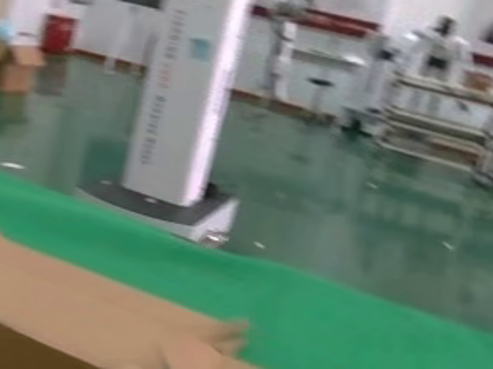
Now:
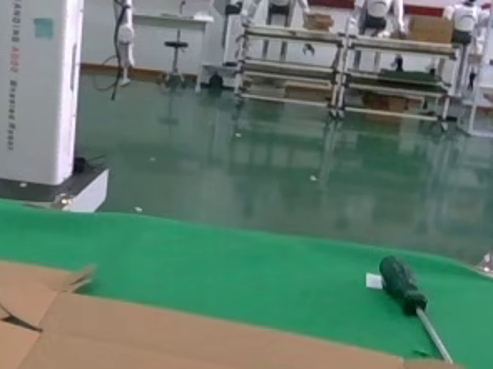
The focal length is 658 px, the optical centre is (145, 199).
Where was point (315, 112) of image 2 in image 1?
[457, 175]
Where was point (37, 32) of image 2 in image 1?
[193, 52]
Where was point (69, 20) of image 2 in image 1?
[226, 45]
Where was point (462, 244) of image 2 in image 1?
out of view
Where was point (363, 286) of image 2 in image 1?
out of view
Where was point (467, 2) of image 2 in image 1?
out of view
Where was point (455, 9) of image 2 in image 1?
out of view
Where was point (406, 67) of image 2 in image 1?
out of view
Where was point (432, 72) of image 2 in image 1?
out of view
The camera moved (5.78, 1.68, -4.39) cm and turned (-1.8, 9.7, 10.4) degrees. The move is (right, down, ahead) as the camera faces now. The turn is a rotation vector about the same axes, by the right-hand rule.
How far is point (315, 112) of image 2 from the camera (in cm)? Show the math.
Same point in image 1: (457, 175)
Lens distortion: small
Without the rotation = (457, 175) rotated by (1.8, -9.7, -10.4) degrees = (320, 113)
Shift in x = 320 - 315 = 5 px, too small to triangulate
Depth by eye ≈ 594.8 cm
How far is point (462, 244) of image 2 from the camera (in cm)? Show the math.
Same point in image 1: out of view, so can't triangulate
Depth by eye ≈ 320.8 cm
